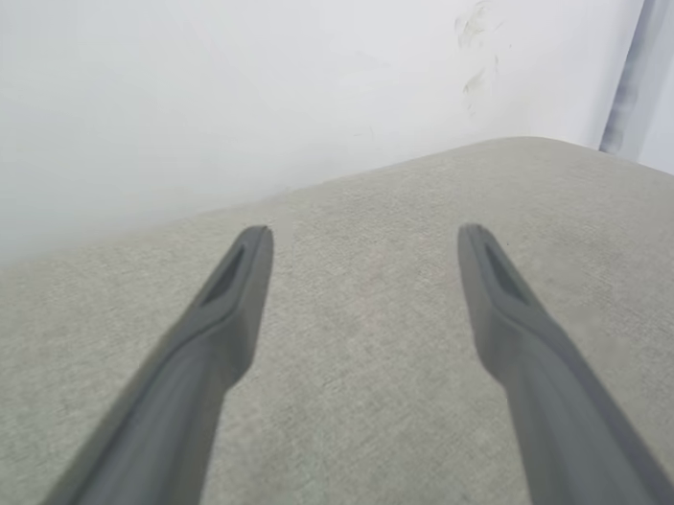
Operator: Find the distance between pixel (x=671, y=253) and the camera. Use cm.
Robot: Approximately 31.9 cm.
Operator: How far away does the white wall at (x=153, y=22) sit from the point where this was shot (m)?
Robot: Around 0.446 m.
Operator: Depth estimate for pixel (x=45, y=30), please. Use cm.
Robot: 40.5 cm, roughly.
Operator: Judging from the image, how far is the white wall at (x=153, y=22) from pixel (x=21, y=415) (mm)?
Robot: Roughly 379 mm.
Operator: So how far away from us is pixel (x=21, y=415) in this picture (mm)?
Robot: Approximately 203 mm.
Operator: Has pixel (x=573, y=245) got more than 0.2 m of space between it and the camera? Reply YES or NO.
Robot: YES
